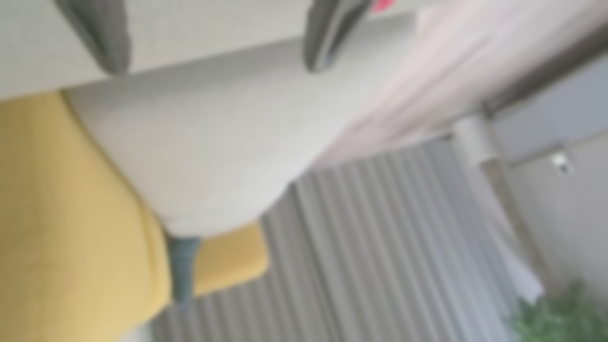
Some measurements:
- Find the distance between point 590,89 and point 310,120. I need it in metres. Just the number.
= 2.22
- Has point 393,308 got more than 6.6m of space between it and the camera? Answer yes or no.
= no
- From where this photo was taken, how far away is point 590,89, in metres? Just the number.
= 2.46
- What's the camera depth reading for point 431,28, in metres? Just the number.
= 1.57
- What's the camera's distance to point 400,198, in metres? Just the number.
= 4.12
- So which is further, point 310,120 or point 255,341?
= point 255,341
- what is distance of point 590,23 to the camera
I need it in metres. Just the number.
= 2.22
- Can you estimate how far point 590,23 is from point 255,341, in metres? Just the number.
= 3.03
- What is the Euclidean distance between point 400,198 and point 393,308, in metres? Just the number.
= 0.90
